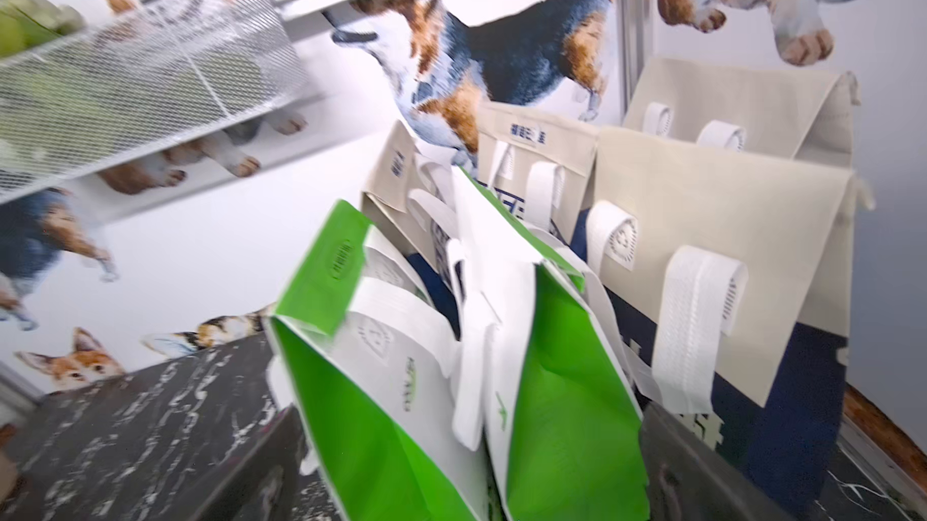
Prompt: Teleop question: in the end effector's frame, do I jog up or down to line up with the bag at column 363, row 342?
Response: Down.

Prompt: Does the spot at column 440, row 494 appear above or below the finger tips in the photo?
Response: Below.

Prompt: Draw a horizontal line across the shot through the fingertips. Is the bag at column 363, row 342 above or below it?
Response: Above.

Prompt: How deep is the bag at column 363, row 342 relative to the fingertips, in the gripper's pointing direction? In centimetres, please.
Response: ~8 centimeters.

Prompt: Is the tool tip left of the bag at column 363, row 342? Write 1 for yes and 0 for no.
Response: 0

